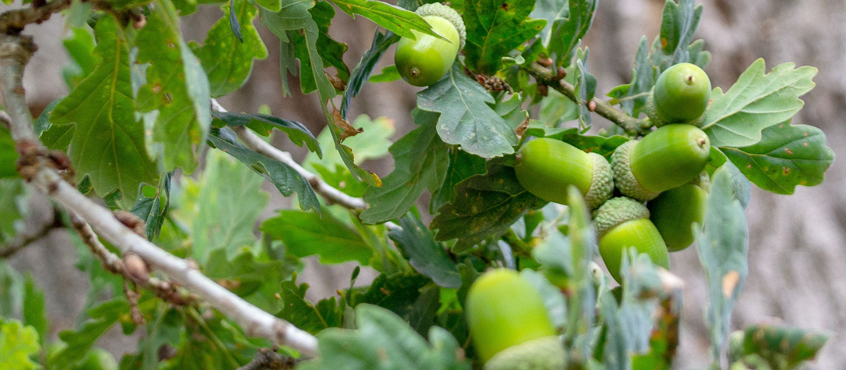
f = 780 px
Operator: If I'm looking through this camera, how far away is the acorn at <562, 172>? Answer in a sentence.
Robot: The estimated depth of the acorn at <562, 172> from the camera is 8.4 inches.
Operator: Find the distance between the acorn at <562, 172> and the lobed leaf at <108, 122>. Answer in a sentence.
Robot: Measured in 3D, the distance from the acorn at <562, 172> to the lobed leaf at <108, 122> is 4.8 inches.
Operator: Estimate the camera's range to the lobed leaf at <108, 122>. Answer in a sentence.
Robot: Measured from the camera, the lobed leaf at <108, 122> is 8.1 inches away.
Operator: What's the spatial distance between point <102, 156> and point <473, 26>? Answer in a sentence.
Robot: A straight line from point <102, 156> to point <473, 26> would be 4.3 inches long.
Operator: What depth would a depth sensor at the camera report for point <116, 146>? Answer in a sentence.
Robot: Along the camera's viewing axis, point <116, 146> is 8.2 inches out.
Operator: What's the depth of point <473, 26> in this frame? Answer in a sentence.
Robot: Seen from the camera, point <473, 26> lies at a depth of 9.1 inches.
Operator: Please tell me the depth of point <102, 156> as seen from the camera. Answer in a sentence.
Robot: Point <102, 156> lies at roughly 8.2 inches from the camera.
